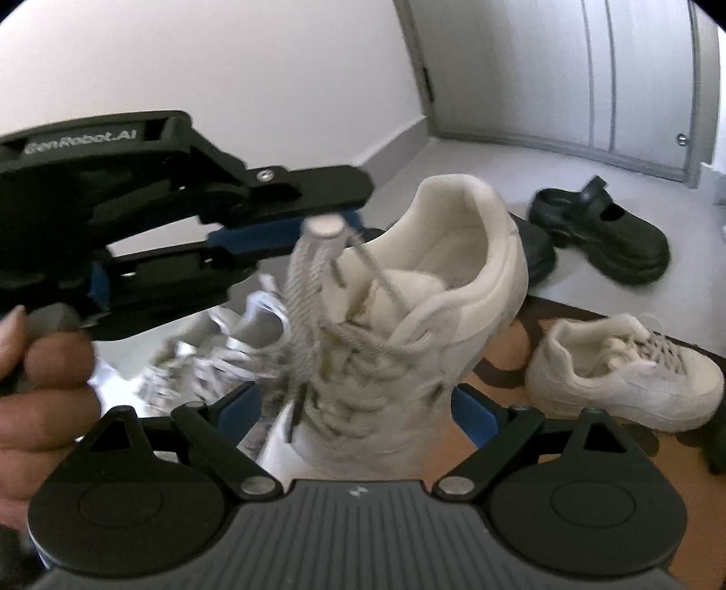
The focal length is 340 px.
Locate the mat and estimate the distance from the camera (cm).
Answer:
(513, 377), 35.1 cm

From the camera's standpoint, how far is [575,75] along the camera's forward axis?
1.635 feet

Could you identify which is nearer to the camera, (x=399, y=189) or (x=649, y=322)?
(x=649, y=322)

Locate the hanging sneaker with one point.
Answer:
[409, 318]

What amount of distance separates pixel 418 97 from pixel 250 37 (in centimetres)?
50.9

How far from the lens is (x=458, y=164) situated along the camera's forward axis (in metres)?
0.715

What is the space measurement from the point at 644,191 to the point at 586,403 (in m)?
0.570

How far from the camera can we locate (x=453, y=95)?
0.722 metres

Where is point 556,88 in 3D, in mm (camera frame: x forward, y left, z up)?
(550, -433, 498)

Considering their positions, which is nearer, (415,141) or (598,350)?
(598,350)

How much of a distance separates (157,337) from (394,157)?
2.003 feet

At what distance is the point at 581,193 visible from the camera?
0.391 meters

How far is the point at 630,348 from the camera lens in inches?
9.60

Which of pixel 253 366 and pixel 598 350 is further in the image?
pixel 253 366

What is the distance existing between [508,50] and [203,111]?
25.60 inches

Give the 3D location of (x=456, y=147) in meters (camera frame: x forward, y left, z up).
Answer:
(0.776, -0.236, 0.414)

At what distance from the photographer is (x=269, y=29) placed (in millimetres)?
398

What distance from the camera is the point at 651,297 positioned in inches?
14.01

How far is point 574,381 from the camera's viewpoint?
0.848ft
